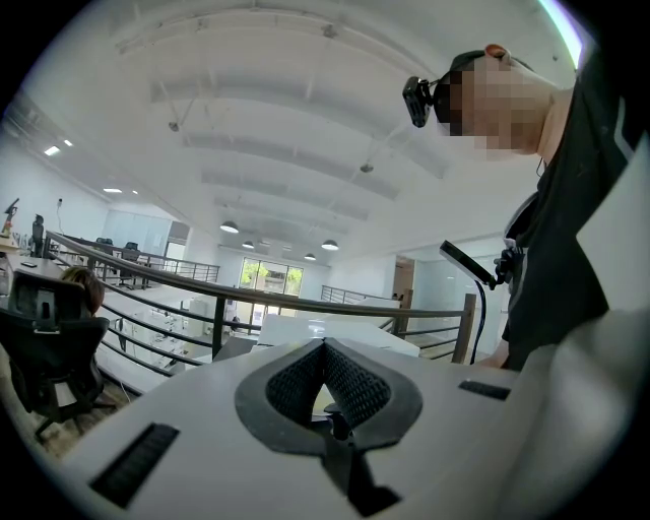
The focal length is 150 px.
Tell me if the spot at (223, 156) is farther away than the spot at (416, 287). no
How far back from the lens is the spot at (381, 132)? around 2.03 metres
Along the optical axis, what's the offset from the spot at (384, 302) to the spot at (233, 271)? around 2.97 metres
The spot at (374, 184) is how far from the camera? around 3.57 metres
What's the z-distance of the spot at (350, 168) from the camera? around 3.28 metres
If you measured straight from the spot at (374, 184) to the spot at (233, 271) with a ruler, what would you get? around 6.42 metres
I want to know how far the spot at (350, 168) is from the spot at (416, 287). around 4.21 metres
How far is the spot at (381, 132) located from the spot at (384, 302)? around 3.33 metres
